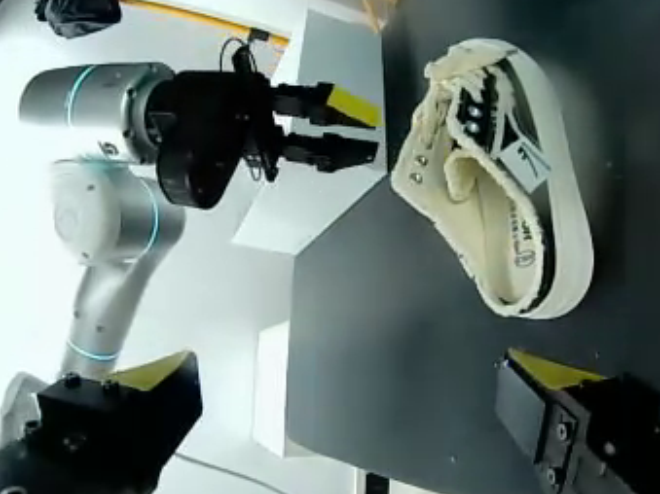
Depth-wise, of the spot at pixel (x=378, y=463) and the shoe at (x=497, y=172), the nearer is the shoe at (x=497, y=172).
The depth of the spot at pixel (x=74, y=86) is 308 millimeters.
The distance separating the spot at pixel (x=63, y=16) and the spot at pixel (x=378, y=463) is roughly 1725 millimeters.
